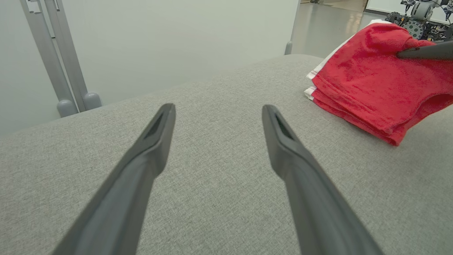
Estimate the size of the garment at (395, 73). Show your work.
Physical size ~ 14.2 cm
Edge pixels: (365, 131), (414, 38)
Size in the image = sqrt((414 - 365)**2 + (131 - 38)**2) = 105 px
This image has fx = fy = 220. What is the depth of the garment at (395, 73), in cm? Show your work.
Depth = focal length * physical size / size in the image = 220 * 14.2 / 105 = 29.8 cm
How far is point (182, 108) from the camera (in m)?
0.34
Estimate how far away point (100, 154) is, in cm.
25.0
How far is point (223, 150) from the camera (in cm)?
26.0
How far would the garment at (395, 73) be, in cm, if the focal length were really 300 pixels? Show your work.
Depth = focal length * physical size / size in the image = 300 * 14.2 / 105 = 40.6 cm
